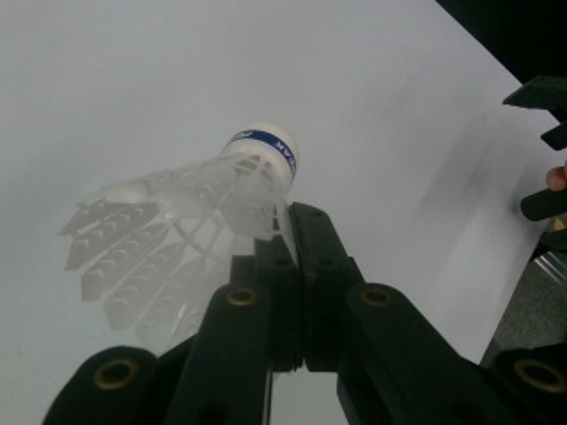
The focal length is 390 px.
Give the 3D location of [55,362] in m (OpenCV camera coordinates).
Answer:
(-0.126, 0.083, 0.201)

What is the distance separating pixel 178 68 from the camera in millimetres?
283

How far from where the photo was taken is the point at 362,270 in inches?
11.63

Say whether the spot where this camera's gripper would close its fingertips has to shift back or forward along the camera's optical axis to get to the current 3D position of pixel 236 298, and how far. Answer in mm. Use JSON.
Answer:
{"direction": "back", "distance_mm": 41}

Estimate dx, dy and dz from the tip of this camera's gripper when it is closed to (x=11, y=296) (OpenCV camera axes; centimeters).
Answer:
(-15.1, 4.0, 8.7)

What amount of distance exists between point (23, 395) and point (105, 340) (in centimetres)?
4.7

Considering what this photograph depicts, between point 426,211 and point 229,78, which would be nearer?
point 229,78

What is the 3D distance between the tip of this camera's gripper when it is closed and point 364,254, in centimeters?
19.7

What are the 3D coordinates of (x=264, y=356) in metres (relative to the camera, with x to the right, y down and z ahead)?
(-0.003, 0.021, 0.057)

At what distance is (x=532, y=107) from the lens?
281 mm

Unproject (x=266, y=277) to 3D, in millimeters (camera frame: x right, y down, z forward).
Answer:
(-4, 14, 82)

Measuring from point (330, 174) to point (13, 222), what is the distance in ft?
0.724

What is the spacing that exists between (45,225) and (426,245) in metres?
0.280

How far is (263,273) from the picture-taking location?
0.270 ft

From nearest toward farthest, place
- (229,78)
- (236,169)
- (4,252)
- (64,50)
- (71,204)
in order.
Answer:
(236,169) < (4,252) < (71,204) < (64,50) < (229,78)

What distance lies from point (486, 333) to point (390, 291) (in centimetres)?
29.8

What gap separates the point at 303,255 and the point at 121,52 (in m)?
0.253

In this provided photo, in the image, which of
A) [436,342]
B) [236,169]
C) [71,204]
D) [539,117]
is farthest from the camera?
[539,117]

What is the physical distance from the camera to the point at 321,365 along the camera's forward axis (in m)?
0.081

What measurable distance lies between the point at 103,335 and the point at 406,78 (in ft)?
1.100

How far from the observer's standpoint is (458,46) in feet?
1.359

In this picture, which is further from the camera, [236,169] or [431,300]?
[431,300]

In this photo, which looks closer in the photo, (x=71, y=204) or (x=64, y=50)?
(x=71, y=204)

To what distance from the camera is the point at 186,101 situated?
278 mm

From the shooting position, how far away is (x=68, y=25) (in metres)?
0.258

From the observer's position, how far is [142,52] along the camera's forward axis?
0.275m

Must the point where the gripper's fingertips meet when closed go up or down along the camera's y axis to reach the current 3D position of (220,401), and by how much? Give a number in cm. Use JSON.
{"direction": "down", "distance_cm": 1.7}
